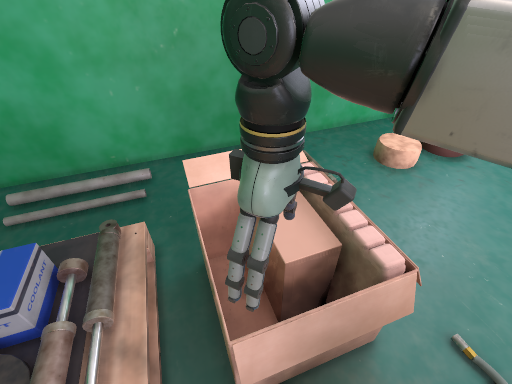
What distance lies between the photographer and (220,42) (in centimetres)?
109.3

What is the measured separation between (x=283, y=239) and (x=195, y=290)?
0.358 meters

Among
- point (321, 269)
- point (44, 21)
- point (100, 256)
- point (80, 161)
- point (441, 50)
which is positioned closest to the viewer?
point (441, 50)

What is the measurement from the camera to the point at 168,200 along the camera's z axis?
1062 mm

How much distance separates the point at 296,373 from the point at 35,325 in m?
0.548

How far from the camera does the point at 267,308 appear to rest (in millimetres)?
701

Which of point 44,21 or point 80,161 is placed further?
point 80,161

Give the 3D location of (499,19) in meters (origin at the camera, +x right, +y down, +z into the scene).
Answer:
(0.103, -0.073, 0.111)

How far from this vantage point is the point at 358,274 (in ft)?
1.714

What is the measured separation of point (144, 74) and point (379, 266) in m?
1.096

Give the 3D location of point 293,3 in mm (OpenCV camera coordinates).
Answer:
(22, -110, 153)

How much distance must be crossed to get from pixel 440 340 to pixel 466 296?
0.570 feet

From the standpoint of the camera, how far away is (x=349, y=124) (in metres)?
1.582

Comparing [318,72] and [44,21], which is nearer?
[318,72]

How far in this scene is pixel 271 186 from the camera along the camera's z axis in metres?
0.234

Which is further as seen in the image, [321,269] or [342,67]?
[321,269]

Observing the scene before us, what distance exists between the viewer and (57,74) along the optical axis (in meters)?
0.978

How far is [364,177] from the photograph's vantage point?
1.161m

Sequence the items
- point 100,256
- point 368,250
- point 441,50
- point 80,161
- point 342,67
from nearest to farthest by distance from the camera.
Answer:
1. point 441,50
2. point 342,67
3. point 368,250
4. point 100,256
5. point 80,161

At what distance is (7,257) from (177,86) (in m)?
0.857

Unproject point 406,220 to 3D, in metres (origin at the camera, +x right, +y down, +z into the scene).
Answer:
(0.547, 0.104, 0.951)

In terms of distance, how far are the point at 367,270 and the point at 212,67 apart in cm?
102.8

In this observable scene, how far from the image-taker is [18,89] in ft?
3.170
